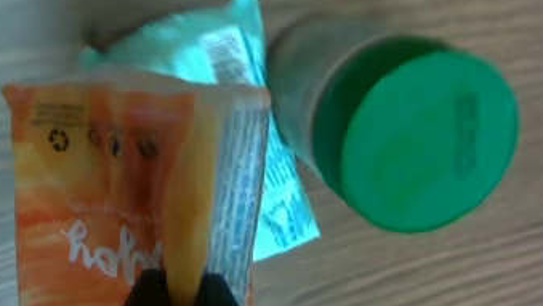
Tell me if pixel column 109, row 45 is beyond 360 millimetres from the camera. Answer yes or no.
No.
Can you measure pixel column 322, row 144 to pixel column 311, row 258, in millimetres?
They're about 127 millimetres apart.
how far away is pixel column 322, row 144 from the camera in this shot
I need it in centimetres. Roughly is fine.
It's 18 centimetres away.
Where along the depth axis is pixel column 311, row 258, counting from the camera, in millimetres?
It's 295 millimetres away.
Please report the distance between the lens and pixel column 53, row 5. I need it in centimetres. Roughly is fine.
Its depth is about 20 centimetres.
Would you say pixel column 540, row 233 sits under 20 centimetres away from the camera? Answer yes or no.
No.
